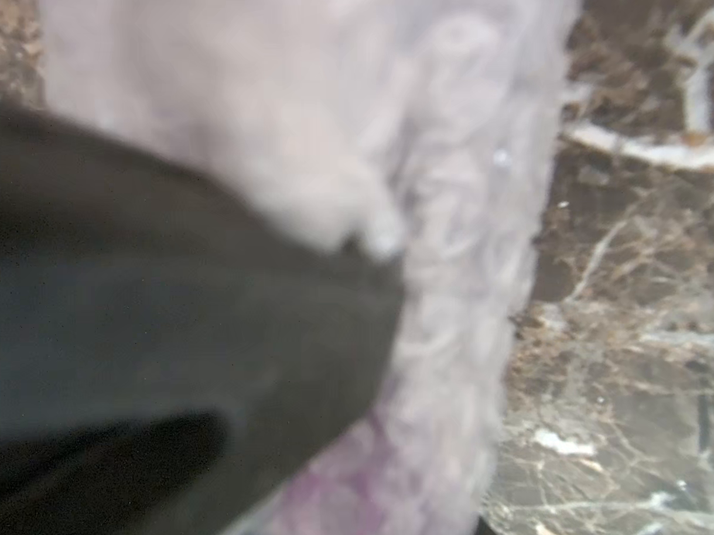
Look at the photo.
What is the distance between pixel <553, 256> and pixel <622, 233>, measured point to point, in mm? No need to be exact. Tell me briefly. It's about 14 millimetres.
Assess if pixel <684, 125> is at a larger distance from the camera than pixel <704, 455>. No
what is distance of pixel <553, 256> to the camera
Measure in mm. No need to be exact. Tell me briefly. It's 99 millimetres away.
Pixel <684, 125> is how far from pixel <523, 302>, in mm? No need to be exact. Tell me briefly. I'd say 44 millimetres.
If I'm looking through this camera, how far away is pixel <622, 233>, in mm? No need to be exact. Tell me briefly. Pixel <622, 233> sits about 97 millimetres away.
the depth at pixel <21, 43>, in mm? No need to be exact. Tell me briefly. Looks like 84 millimetres.
